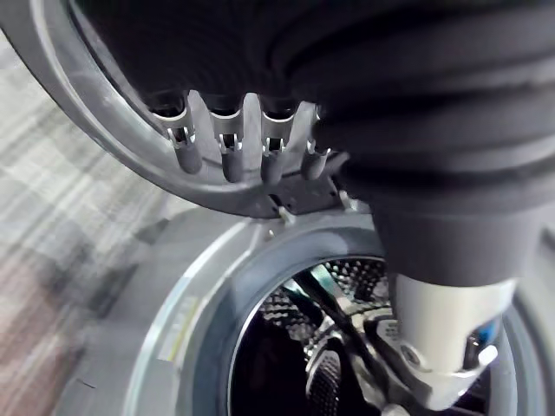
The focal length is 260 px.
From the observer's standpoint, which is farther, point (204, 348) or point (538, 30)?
point (204, 348)

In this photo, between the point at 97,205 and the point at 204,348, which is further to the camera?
the point at 97,205

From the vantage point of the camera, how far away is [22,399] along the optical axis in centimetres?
37.6

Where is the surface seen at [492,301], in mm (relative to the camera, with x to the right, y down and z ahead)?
(72, 29, 90)

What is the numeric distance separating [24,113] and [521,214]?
2.090 feet

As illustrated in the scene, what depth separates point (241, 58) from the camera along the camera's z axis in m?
0.069

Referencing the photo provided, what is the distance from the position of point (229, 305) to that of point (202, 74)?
12.55 inches

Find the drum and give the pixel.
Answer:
(316,334)

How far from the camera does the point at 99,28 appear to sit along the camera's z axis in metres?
0.068

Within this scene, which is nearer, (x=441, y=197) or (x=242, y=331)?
(x=441, y=197)

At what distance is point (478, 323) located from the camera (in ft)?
0.329

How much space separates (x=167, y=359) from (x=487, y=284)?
349 mm

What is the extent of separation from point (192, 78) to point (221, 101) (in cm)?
2.7

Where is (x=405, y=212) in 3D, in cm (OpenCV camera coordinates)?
(3.2, -0.1, 6.9)

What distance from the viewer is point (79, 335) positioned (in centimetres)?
45.0

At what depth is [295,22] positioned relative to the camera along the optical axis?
52 mm

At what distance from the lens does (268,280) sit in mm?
365

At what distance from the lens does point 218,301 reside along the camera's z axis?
343 millimetres
